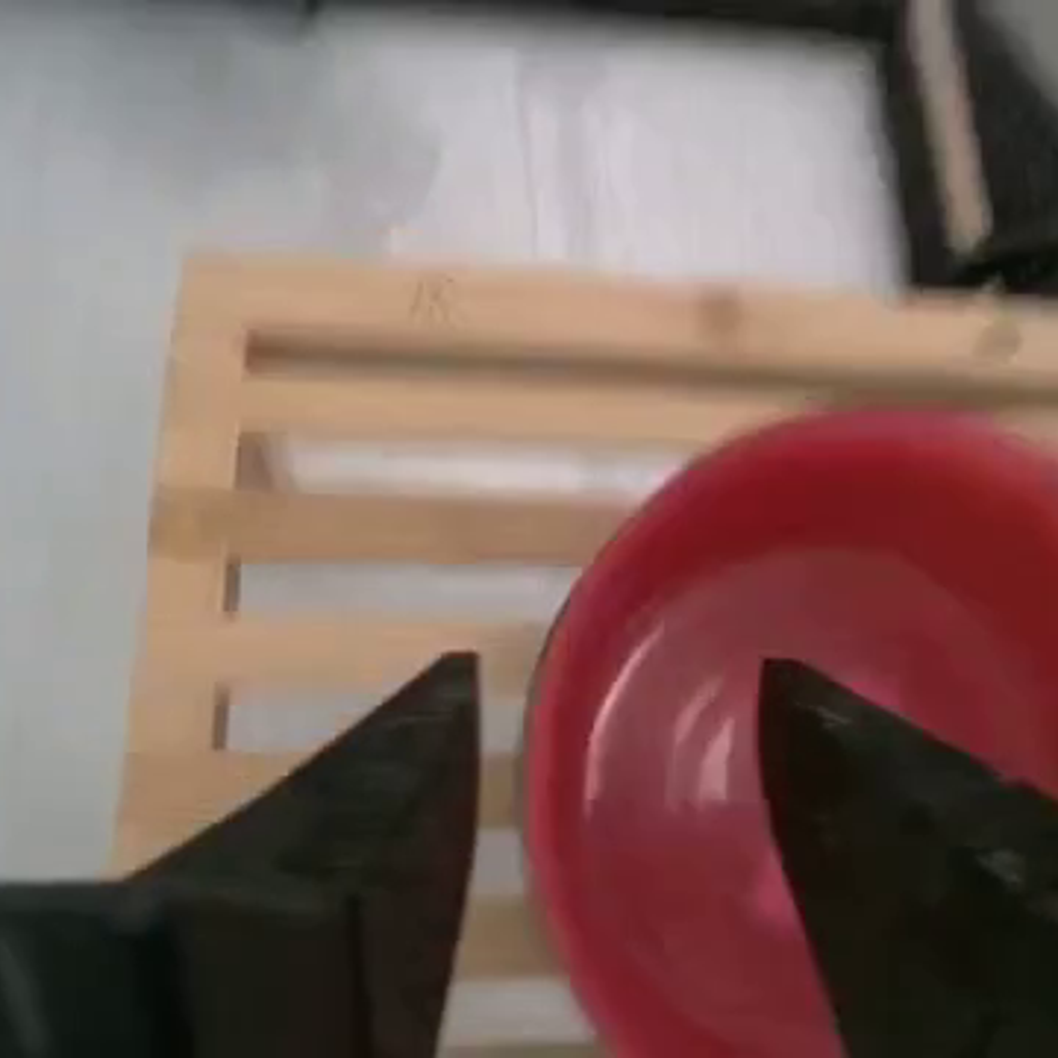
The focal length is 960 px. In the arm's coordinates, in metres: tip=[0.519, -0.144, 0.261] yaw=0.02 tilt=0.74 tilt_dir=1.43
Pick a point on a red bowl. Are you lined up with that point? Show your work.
Red bowl: at (880, 545)
Where the gripper would land if lowered straight down: (459, 835)
Gap right in the image ~ 0.060 m
Gap up in the image ~ 0.039 m
Image right, in the arm's axes = (cos(yaw), sin(yaw)) = (cos(0.02), sin(0.02)) = (1.000, 0.020)
Image up, in the arm's axes = (-sin(yaw), cos(yaw)) = (-0.020, 1.000)
Move = gap right * image right + gap up * image up = 0.060 * (1.000, 0.020) + 0.039 * (-0.020, 1.000) = (0.059, 0.040) m
New position = tip + move = (0.519, -0.144) + (0.059, 0.040) = (0.578, -0.104) m
Length of the move = sqrt(0.059**2 + 0.040**2) = 0.071 m
Lined up (within 0.02 m)? 0.071 >= 0.02, so no
